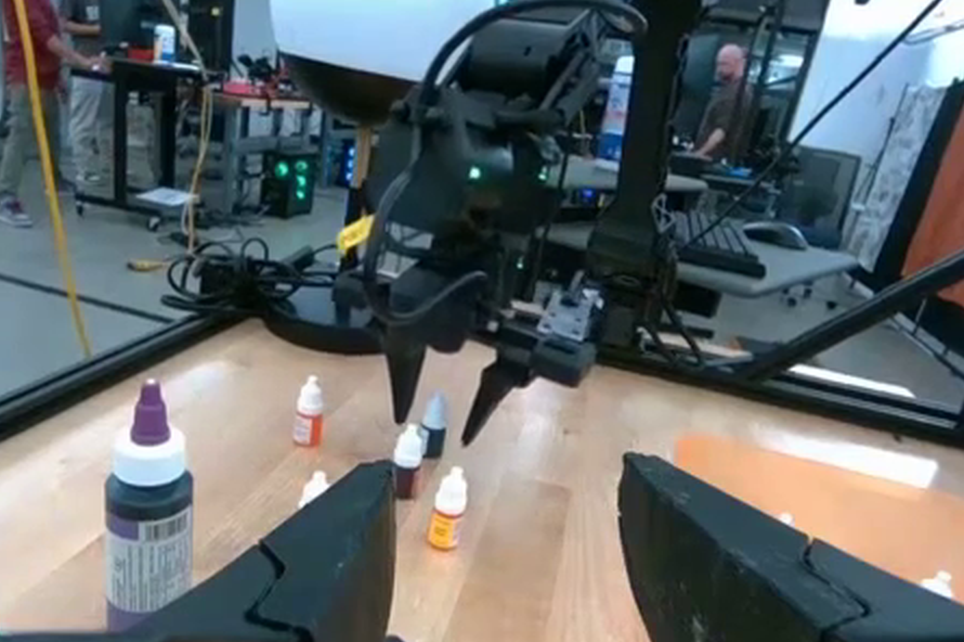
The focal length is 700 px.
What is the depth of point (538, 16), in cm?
44.2
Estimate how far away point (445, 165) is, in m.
0.361
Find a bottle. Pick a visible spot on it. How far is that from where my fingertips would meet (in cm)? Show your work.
Where the fingertips would meet: pixel (502, 475), depth ≈ 11.0 cm
Bottle: pixel (150, 493), depth ≈ 27.6 cm
Ahead = object depth − fingertip depth = 27.6 − 11.0 = 16.6 cm
Right of the fingertips ≈ -12.3 cm
Down from the fingertips ≈ 3.6 cm
Straight-line distance = √(ahead² + right² + down²) = √(16.6² + (-12.3)² + 3.6²) = 21.0 cm
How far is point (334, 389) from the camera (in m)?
0.590
